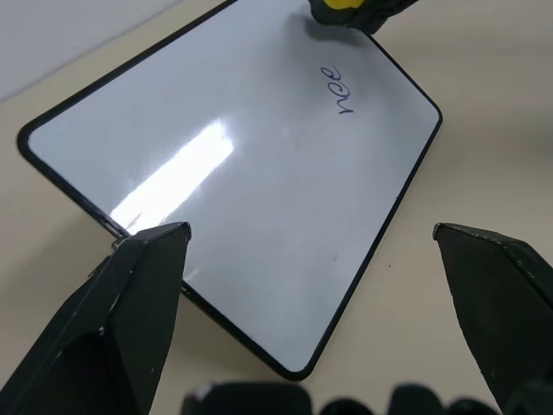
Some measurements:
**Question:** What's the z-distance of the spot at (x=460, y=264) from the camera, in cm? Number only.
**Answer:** 9.1

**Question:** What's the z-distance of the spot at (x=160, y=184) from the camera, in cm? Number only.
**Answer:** 20.5

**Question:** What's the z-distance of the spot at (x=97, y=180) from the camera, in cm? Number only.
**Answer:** 19.0

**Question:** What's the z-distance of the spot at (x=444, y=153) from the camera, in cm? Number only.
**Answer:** 32.8

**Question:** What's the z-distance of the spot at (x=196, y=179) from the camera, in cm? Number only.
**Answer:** 21.5

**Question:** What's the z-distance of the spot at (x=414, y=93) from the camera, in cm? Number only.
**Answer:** 34.2

